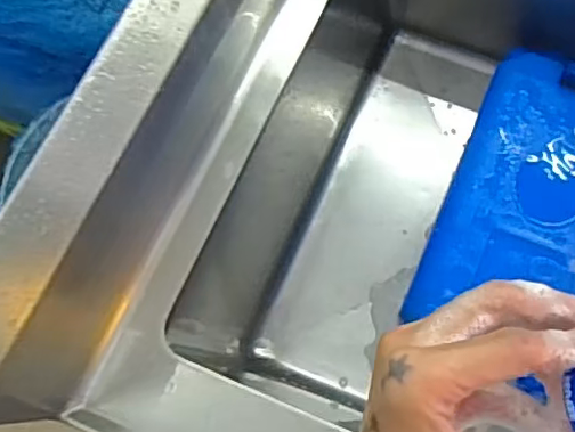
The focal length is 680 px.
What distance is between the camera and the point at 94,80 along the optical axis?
0.491 meters

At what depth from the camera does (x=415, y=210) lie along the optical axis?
2.932 ft

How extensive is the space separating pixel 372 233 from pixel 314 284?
9.8 cm

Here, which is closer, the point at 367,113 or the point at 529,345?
the point at 529,345

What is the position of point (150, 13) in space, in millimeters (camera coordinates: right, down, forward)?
(-98, -149, 505)

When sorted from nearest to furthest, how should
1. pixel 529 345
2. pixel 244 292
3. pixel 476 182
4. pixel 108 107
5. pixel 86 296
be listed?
pixel 529 345 → pixel 108 107 → pixel 86 296 → pixel 476 182 → pixel 244 292

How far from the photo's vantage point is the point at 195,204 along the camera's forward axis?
2.038ft

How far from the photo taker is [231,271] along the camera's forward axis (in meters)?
0.862

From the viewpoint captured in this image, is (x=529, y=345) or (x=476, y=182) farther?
(x=476, y=182)

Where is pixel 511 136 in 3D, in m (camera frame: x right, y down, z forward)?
(0.251, -0.088, 0.729)

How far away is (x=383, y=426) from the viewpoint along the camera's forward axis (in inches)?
10.11

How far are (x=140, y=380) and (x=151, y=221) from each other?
0.128 meters

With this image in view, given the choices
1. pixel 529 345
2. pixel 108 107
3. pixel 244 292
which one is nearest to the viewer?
pixel 529 345

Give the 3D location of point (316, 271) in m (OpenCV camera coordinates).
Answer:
(0.041, 0.069, 0.895)

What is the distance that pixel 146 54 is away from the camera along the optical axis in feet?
1.664

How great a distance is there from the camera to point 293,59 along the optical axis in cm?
64.9

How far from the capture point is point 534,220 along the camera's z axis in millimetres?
703

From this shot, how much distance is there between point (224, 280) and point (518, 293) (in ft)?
2.028

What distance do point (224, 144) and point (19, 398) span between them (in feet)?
0.814

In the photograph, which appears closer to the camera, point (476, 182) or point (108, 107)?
point (108, 107)

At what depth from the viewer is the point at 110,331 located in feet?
1.985

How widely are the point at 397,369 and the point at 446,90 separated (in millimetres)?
748
